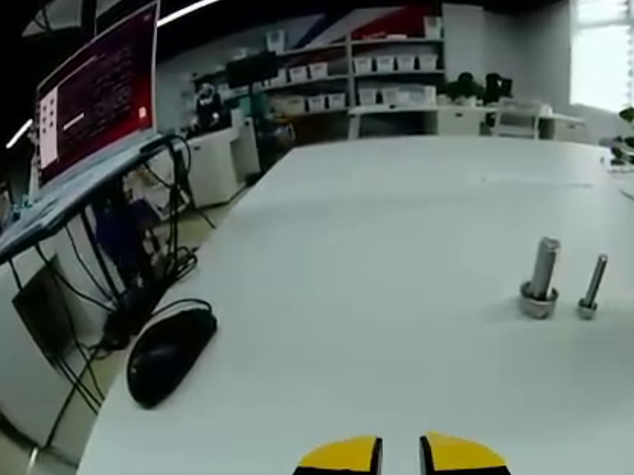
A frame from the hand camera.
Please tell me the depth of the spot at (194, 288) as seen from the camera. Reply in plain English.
Seen from the camera, the spot at (194, 288) lies at a depth of 0.376 meters.
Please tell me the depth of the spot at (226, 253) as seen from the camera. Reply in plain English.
Seen from the camera, the spot at (226, 253) lies at a depth of 0.448 meters.
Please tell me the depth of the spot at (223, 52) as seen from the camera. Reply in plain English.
Seen from the camera, the spot at (223, 52) lies at a depth of 5.008 meters.
